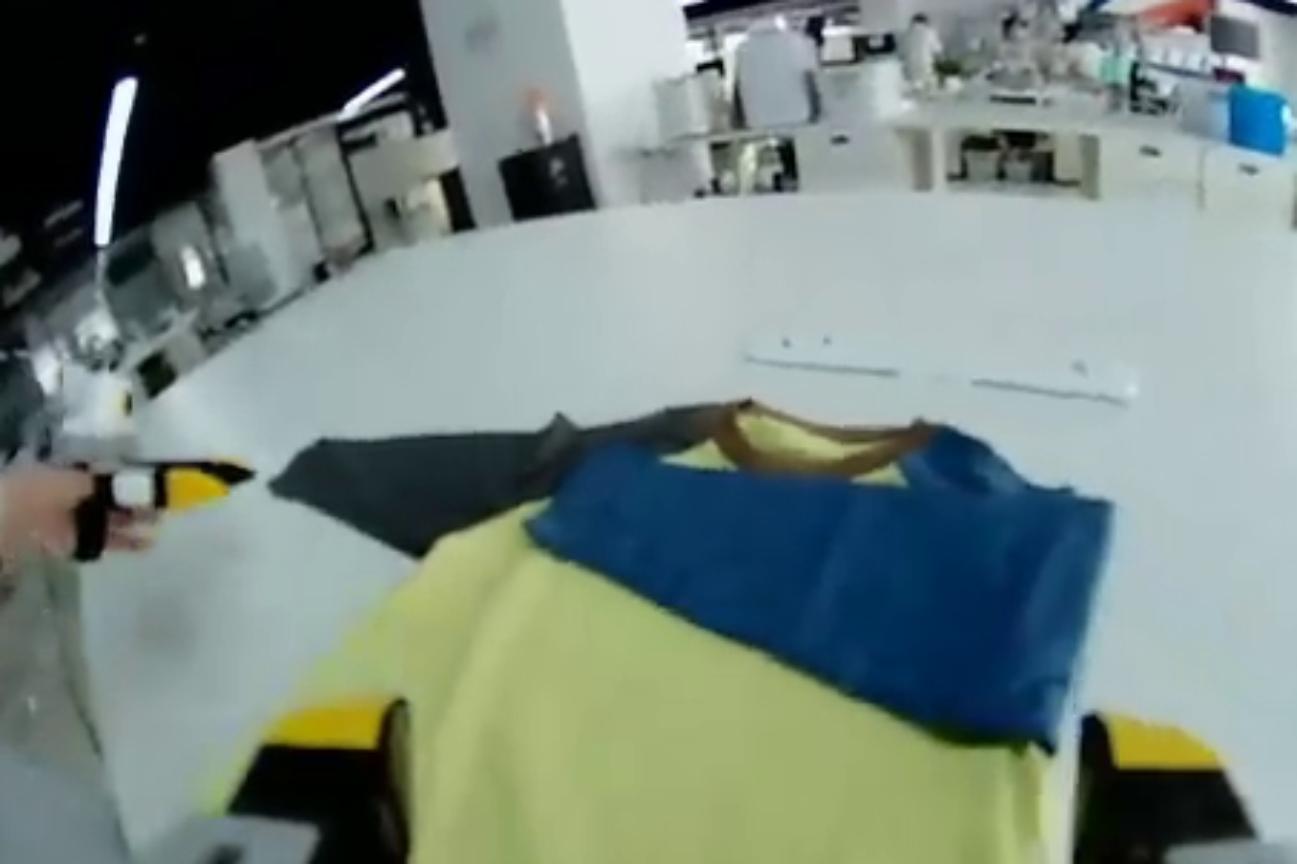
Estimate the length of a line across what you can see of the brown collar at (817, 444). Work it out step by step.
Real size ≈ 12.5 cm
Opposite edges: (712, 431), (906, 455)
Size in the image = √((906 - 712)² + (455 - 431)²) = 195 px
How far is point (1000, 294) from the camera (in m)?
0.521
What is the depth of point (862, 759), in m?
0.194
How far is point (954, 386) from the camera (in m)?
0.403
